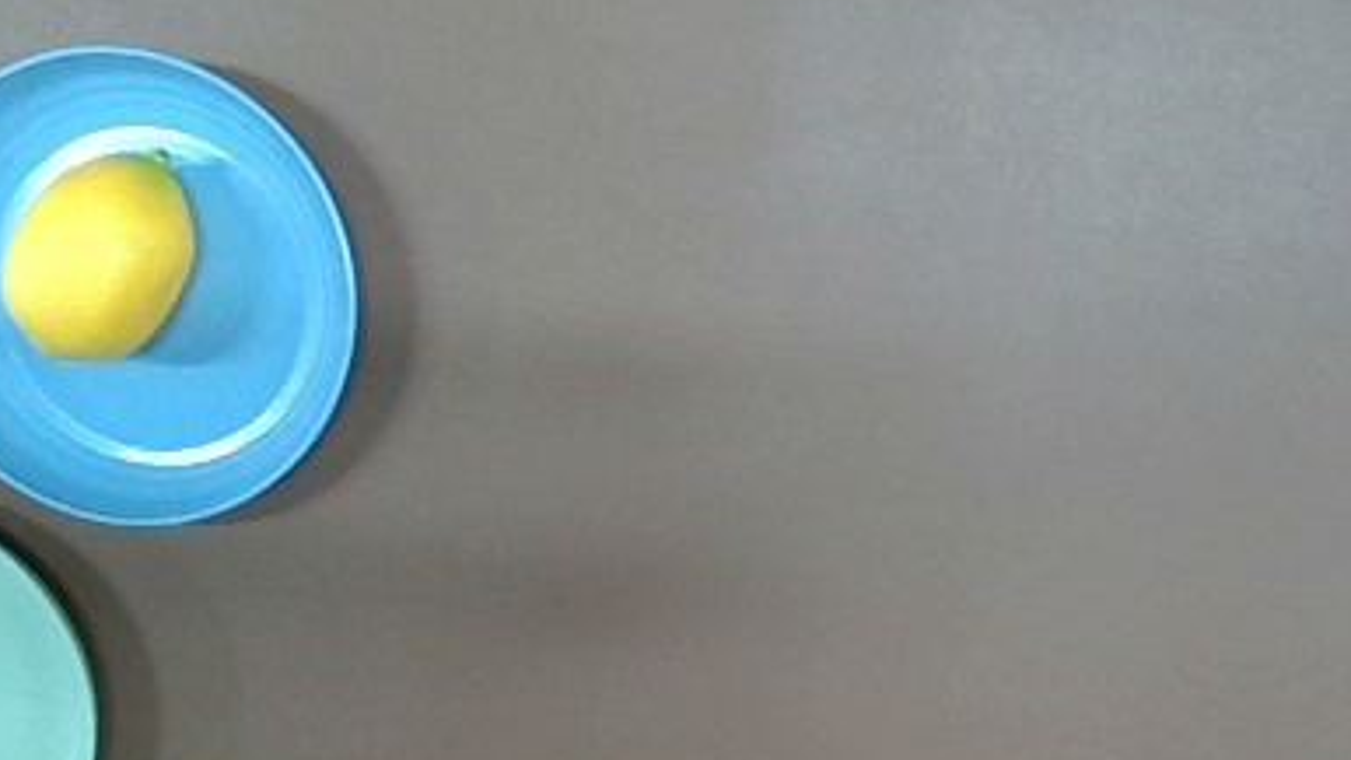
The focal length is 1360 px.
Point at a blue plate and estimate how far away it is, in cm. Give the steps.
Pixel: (180, 432)
Opposite edges: (122, 50), (122, 523)
Size in the image = 523 - 50 = 473 px
Physical size ≈ 20.0 cm
Depth = focal length · physical size / size in the image = 1360 · 20.0 / 473 = 57.5 cm
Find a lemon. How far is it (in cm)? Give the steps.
Pixel: (103, 243)
Opposite edges: (98, 159), (98, 358)
Size in the image = 358 - 159 = 199 px
Physical size ≈ 7.9 cm
Depth = focal length · physical size / size in the image = 1360 · 7.9 / 199 = 54.0 cm
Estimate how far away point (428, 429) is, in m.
0.59
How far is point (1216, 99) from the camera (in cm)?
55.5
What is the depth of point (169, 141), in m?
0.57
